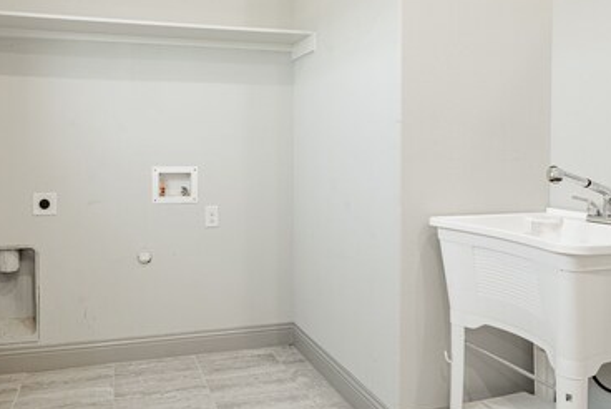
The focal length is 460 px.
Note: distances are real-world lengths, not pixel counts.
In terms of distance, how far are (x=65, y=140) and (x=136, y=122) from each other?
1.22 ft

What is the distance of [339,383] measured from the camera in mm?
2209

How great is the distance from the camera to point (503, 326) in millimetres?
1616

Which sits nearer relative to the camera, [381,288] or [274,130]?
[381,288]

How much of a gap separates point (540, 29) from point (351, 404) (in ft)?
5.62

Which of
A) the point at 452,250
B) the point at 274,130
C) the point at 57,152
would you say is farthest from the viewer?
the point at 274,130

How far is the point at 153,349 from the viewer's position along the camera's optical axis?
2391 millimetres

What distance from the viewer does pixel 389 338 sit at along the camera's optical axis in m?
1.86

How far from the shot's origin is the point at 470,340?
195 cm

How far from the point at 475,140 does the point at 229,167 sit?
1.22 metres

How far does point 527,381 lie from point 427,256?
0.68m

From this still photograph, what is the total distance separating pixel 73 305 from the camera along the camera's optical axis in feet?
7.25

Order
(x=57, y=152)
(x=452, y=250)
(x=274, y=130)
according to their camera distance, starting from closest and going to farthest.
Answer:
(x=452, y=250) → (x=57, y=152) → (x=274, y=130)

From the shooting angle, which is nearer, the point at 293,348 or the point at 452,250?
the point at 452,250

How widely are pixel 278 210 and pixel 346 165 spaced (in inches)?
26.3

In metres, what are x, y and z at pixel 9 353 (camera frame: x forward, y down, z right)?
(2.09, 0.74, -1.46)

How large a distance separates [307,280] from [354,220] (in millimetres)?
603

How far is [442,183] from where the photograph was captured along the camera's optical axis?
5.96 feet

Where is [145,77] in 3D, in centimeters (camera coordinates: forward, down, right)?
(222, -67, -84)

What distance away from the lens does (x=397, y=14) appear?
66.3 inches

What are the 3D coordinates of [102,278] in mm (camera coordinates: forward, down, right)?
(2253, 383, -1057)

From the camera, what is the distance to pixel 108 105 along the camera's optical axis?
2167 mm

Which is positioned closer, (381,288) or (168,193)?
(381,288)
